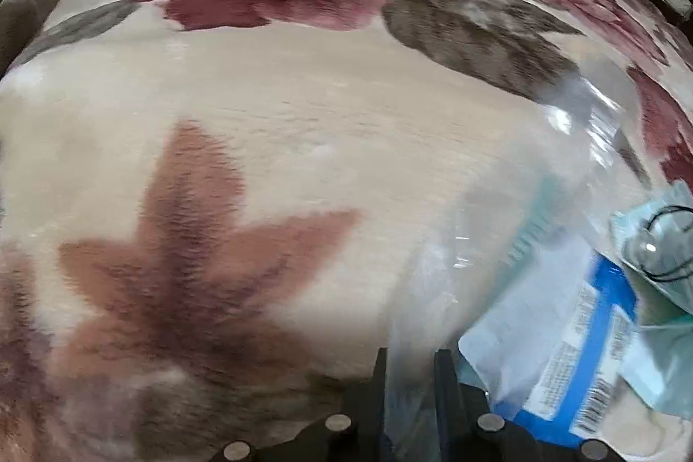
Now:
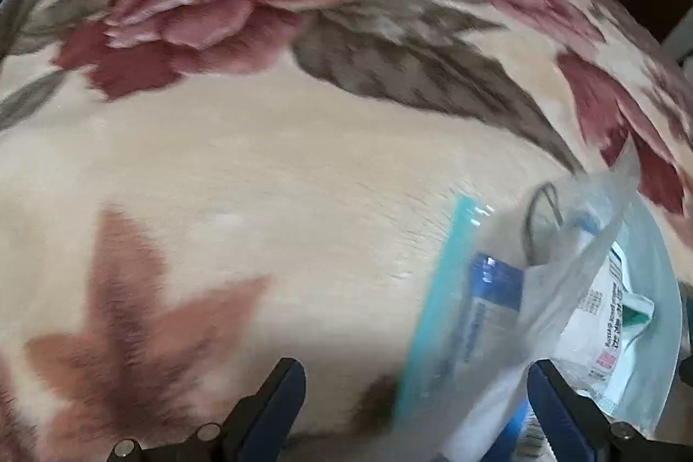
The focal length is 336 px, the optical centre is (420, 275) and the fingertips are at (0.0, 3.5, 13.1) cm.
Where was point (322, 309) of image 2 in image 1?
[410, 253]
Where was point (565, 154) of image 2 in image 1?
[633, 160]
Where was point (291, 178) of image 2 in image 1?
[388, 121]
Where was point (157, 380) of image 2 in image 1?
[213, 302]
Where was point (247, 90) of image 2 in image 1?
[336, 42]
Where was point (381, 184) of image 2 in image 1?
[476, 144]
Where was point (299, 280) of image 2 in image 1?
[390, 221]
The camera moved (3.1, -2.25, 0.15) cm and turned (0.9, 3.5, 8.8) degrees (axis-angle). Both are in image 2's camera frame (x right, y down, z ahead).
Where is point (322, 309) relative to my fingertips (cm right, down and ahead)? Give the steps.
Same point in image 1: (410, 253)
Lens distortion: small
With the camera's turn undone = (410, 253) rotated by (-0.9, -3.5, -8.8) degrees = (387, 262)
Parallax in x = 387 - 322 = 65 px
Pixels from centre = 387 - 420 = -33 px
Depth = (focal length × move right - pixels from centre × move ahead) / parallax = (336 × 3.1 - (-33) × 0.15) / 65 = (1041.6 - (-4.95)) / 65 = 1046.55 / 65 = 16.1 cm
Right of the camera ≈ -4.8 cm
Down from the camera ≈ 1.7 cm
Offset = (right, down, depth) - fingertips = (-4.8, 1.7, 16.1) - (0.0, 3.5, 13.1) = (-4.8, -1.8, 3.0) cm
Between the fingers? no
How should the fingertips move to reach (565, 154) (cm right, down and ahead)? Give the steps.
Same point in image 1: (633, 160)
Lens distortion: too large to triangulate
Estimated depth ≈ 24.7 cm
Right of the camera ≈ 12.1 cm
Down from the camera ≈ -10.0 cm
Offset = (right, down, depth) - fingertips = (12.1, -10.0, 24.7) - (0.0, 3.5, 13.1) = (12.1, -13.5, 11.6) cm
Between the fingers? no
